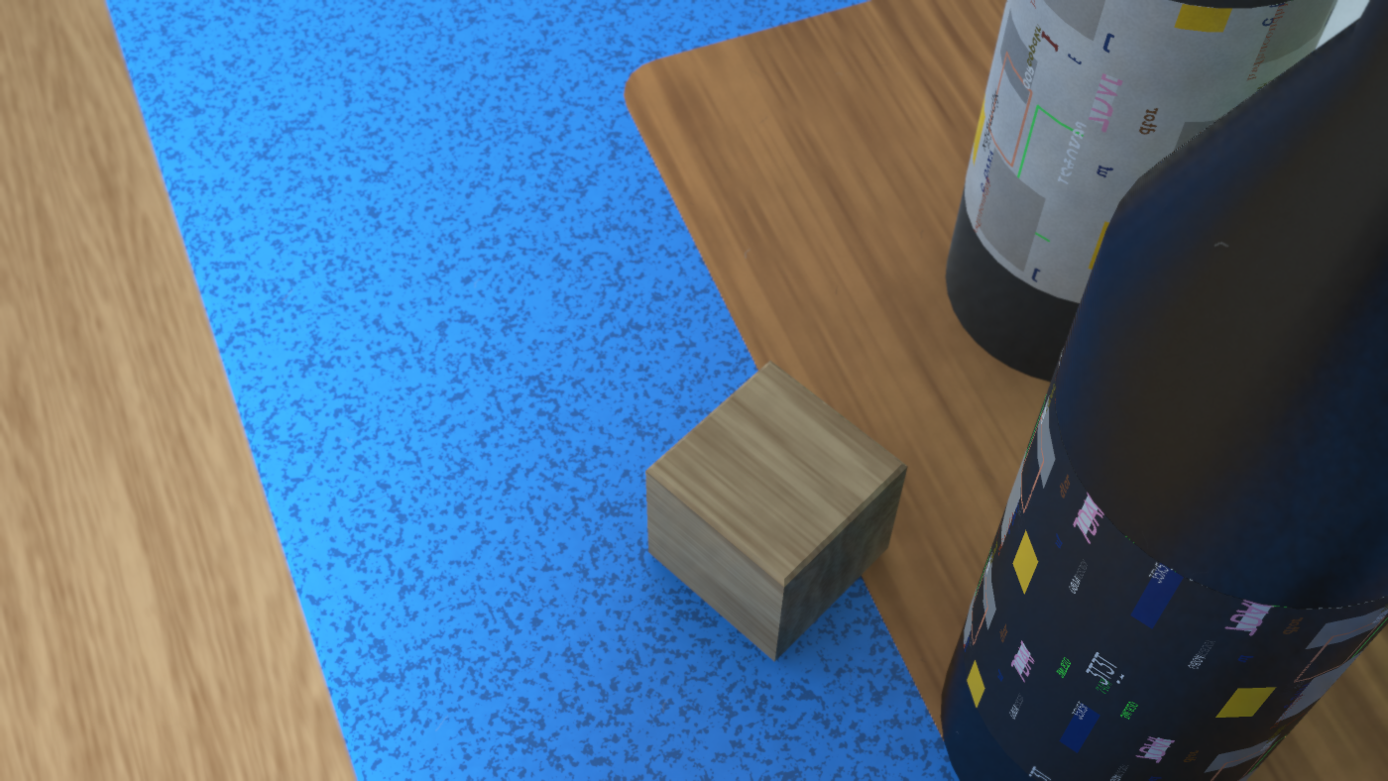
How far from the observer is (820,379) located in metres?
0.467

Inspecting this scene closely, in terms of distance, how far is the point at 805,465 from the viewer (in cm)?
39.5

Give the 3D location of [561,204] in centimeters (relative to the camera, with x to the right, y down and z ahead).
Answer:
(-4.3, -6.0, 50.4)

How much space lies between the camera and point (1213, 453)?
23.7 centimetres

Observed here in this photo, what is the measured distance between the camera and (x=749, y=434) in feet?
1.312

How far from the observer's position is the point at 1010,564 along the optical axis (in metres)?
0.322

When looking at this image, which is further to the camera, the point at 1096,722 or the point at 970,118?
the point at 970,118

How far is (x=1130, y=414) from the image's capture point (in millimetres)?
249

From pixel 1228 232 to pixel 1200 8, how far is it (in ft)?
0.438

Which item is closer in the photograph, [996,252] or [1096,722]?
[1096,722]

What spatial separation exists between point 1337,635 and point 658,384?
233 millimetres

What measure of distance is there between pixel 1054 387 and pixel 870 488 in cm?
11.0

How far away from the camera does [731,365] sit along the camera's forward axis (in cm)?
47.0

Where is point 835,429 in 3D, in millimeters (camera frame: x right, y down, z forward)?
(36, 10, 401)

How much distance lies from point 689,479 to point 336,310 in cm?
14.8

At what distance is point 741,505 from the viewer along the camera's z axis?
38.8 centimetres

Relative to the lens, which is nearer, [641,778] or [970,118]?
[641,778]
